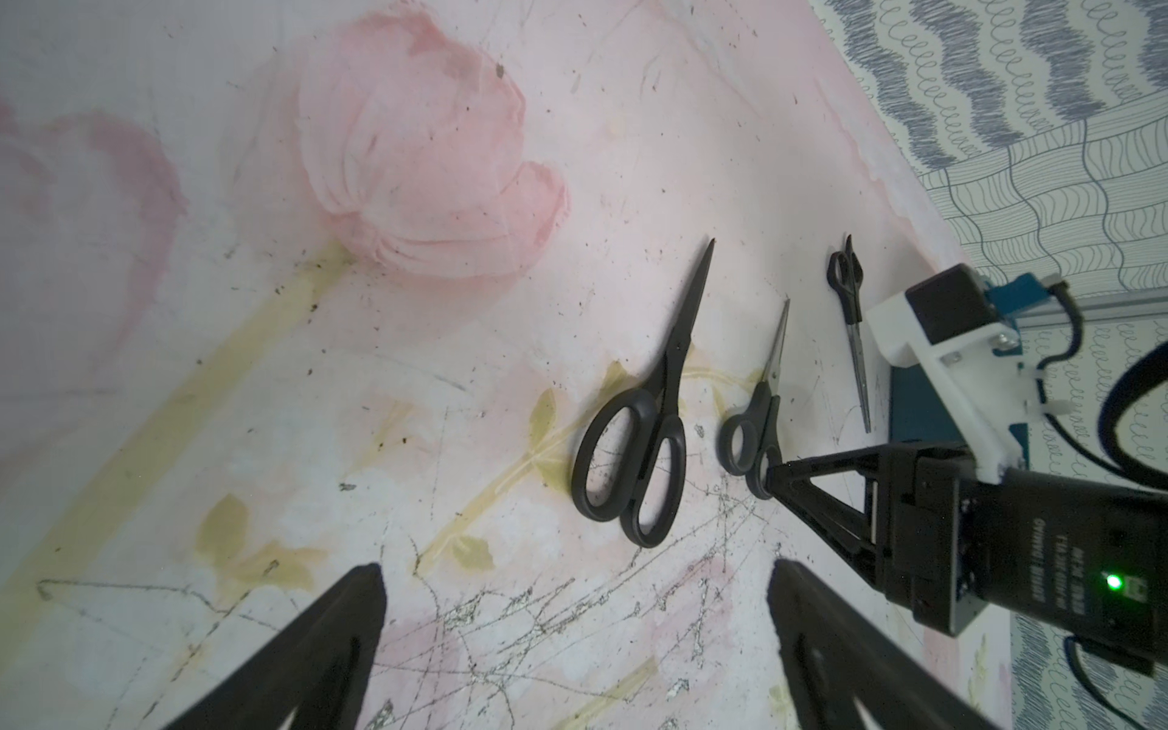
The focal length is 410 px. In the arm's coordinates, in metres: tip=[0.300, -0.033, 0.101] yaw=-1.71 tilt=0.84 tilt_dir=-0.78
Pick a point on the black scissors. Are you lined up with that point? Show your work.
Black scissors: at (651, 399)
Going straight down, the gripper lands at: (462, 522)
Error right in the image ≈ 0.093 m
Error up in the image ≈ 0.048 m
Image right, in the arm's axes = (cos(yaw), sin(yaw)) = (cos(-1.71), sin(-1.71)) = (-0.139, -0.990)
Image up, in the arm's axes = (-sin(yaw), cos(yaw)) = (0.990, -0.139)
Move = error right × image right + error up × image up = 0.093 × (-0.139, -0.990) + 0.048 × (0.990, -0.139) = (0.035, -0.099) m
Target = tip + move = (0.300, -0.033) + (0.035, -0.099) = (0.335, -0.132) m
Distance to move = √(0.035² + (-0.099)²) = 0.105 m
Lined up (within 0.02 m)? 0.105 ≥ 0.02, so no
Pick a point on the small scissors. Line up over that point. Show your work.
Small scissors: at (760, 454)
Going straight down, the gripper lands at: (462, 522)
Error right in the image ≈ 0.190 m
Error up in the image ≈ 0.019 m
Image right, in the arm's axes = (cos(yaw), sin(yaw)) = (cos(-1.71), sin(-1.71)) = (-0.139, -0.990)
Image up, in the arm's axes = (-sin(yaw), cos(yaw)) = (0.990, -0.139)
Move = error right × image right + error up × image up = 0.190 × (-0.139, -0.990) + 0.019 × (0.990, -0.139) = (-0.008, -0.191) m
Target = tip + move = (0.300, -0.033) + (-0.008, -0.191) = (0.292, -0.224) m
Distance to move = √((-0.008)² + (-0.191)²) = 0.191 m
Already lined up (within 0.02 m)? 0.191 ≥ 0.02, so no
